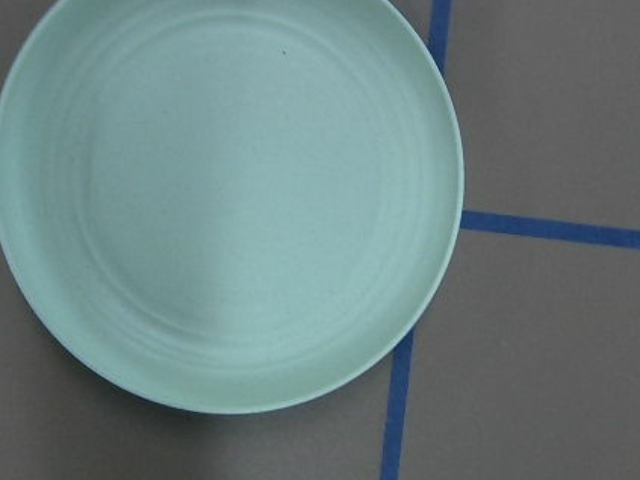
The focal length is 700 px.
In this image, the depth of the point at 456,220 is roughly 0.338 m.
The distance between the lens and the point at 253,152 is 0.353 m.
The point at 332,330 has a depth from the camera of 0.358 m.
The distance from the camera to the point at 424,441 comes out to 0.375 m.
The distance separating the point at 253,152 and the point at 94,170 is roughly 0.080 m.
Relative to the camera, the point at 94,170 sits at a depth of 0.347 m.
